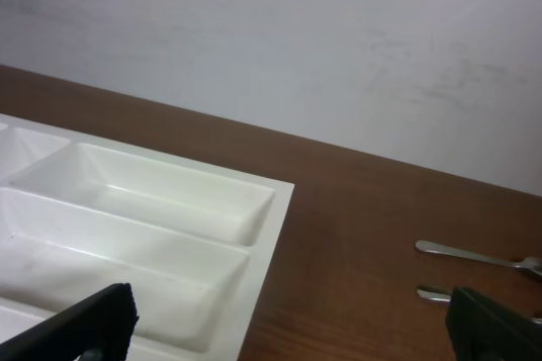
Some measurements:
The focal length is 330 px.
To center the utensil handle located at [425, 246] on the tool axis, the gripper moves 167 mm right and 170 mm down.
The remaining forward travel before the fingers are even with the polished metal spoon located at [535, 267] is 243 mm.
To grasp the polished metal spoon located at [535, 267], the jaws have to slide right.
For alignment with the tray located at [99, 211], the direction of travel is left.
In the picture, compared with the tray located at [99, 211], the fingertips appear lower.
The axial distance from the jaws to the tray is 181 mm.
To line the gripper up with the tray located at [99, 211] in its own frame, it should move 170 mm left and 76 mm down.
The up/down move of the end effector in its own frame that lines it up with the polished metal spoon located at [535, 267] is 186 mm down.
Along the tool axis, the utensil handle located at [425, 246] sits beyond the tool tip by 263 mm.
